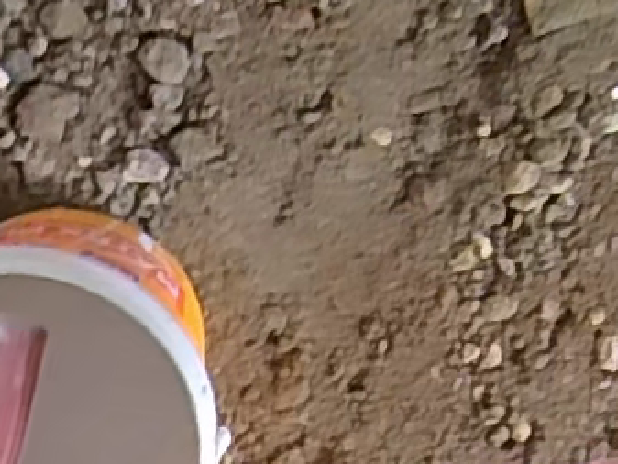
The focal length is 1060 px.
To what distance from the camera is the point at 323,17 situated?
569 millimetres

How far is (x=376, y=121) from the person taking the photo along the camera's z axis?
1.914ft

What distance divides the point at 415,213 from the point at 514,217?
56 mm

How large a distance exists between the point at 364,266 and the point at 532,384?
0.390 ft

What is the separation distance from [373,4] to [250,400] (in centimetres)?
22.8

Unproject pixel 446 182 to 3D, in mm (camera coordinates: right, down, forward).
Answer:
(77, -28, 590)

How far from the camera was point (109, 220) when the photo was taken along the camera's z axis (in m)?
0.56

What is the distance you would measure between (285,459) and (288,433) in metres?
0.01

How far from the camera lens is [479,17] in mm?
576

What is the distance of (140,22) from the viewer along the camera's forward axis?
0.56 metres

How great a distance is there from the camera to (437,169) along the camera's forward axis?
59.0 centimetres

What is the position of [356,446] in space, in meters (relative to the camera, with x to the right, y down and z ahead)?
(0.027, 0.121, 0.595)

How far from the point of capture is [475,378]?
0.60 meters

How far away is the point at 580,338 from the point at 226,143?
9.04 inches

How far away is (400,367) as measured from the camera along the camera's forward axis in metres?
0.59

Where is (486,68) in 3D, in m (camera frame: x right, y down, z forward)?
(0.098, -0.090, 0.580)

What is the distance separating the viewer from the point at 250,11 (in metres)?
0.56

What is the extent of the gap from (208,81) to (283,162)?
5.9 cm
